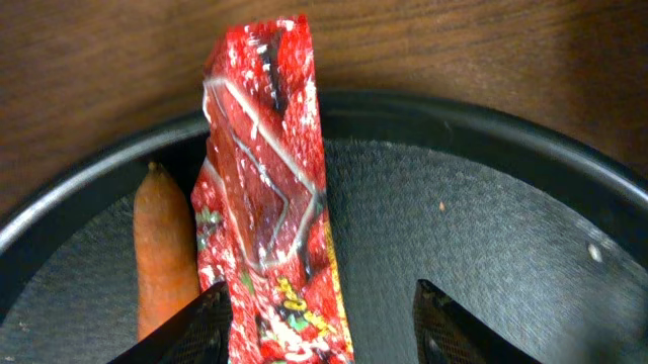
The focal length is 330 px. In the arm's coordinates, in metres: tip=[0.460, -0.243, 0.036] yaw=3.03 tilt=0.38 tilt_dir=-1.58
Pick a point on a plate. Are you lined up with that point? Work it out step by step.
Plate: at (480, 206)
Spot straight below the gripper: (323, 284)
Offset right in the picture ≈ 0.061 m
Offset up in the picture ≈ 0.021 m
Picture right, in the arm's axes = (cos(yaw), sin(yaw)) = (cos(3.03), sin(3.03)) = (-0.994, 0.111)
Picture up, in the arm's axes = (-sin(yaw), cos(yaw)) = (-0.111, -0.994)
Move = offset right × picture right + offset up × picture up = 0.061 × (-0.994, 0.111) + 0.021 × (-0.111, -0.994) = (-0.063, -0.014) m
Goal = tip + move = (0.460, -0.243) + (-0.063, -0.014) = (0.397, -0.257) m
Distance to move = √((-0.063)² + (-0.014)²) = 0.065 m
Lined up (within 0.02 m)? 0.065 ≥ 0.02, so no
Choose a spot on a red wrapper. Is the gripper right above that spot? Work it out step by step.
Red wrapper: at (266, 251)
Spot straight below the gripper: (323, 284)
Offset right in the picture ≈ -0.016 m
Offset up in the picture ≈ 0.012 m
Picture right, in the arm's axes = (cos(yaw), sin(yaw)) = (cos(3.03), sin(3.03)) = (-0.994, 0.111)
Picture up, in the arm's axes = (-sin(yaw), cos(yaw)) = (-0.111, -0.994)
Move = offset right × picture right + offset up × picture up = -0.016 × (-0.994, 0.111) + 0.012 × (-0.111, -0.994) = (0.015, -0.014) m
Goal = tip + move = (0.460, -0.243) + (0.015, -0.014) = (0.475, -0.257) m
Distance to move = √(0.015² + (-0.014)²) = 0.021 m
Lined up (within 0.02 m)? 0.021 ≥ 0.02, so no
